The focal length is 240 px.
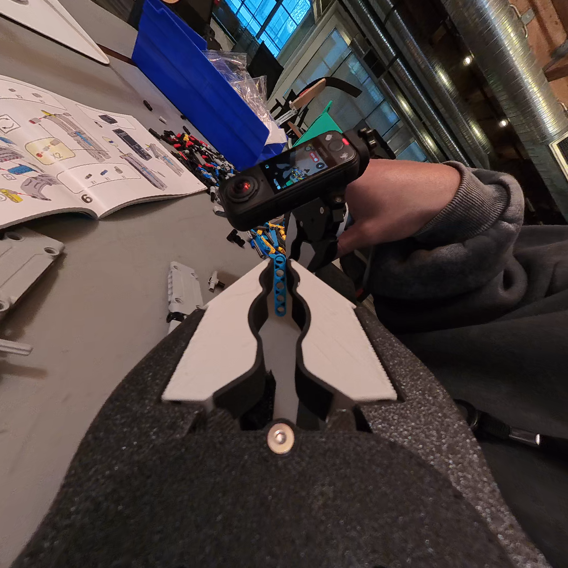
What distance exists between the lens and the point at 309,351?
7.7cm

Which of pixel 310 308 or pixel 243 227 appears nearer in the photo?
pixel 310 308

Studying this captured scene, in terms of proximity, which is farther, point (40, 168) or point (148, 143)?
point (148, 143)

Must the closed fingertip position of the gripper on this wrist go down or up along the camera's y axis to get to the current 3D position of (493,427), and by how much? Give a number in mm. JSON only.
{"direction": "down", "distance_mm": 136}

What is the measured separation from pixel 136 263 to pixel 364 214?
0.207 metres

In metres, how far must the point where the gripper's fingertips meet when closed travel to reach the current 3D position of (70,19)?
0.530

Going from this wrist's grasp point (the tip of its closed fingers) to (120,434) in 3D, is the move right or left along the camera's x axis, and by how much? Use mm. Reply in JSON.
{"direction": "left", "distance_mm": 38}

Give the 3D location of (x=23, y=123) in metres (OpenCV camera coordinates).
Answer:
(-0.196, -0.121, 0.179)

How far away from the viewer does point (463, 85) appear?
3.983m

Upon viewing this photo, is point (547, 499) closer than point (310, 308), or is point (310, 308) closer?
point (310, 308)

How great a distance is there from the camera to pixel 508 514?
4.5 centimetres

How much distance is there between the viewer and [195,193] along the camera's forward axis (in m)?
0.324

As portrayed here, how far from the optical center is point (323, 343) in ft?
0.260

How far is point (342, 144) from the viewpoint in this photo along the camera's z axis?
0.185m

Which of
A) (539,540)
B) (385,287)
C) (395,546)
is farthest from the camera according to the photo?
(385,287)

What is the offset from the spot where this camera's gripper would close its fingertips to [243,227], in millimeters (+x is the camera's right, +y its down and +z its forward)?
(-32, -31, 37)

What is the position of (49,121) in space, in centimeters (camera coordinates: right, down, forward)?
(-19.1, -13.2, 19.4)

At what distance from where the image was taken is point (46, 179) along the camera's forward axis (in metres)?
0.159

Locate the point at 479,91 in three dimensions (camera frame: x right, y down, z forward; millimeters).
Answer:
(3141, -3099, 3837)

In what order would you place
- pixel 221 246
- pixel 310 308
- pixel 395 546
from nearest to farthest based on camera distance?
pixel 395 546 < pixel 310 308 < pixel 221 246

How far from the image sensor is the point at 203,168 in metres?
0.377

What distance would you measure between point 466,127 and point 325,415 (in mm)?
5934

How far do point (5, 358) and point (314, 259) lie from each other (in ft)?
0.740

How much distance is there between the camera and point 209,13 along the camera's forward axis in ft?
1.331

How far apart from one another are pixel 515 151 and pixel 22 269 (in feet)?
19.715

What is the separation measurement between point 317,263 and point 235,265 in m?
0.103

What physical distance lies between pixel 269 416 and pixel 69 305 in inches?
6.26
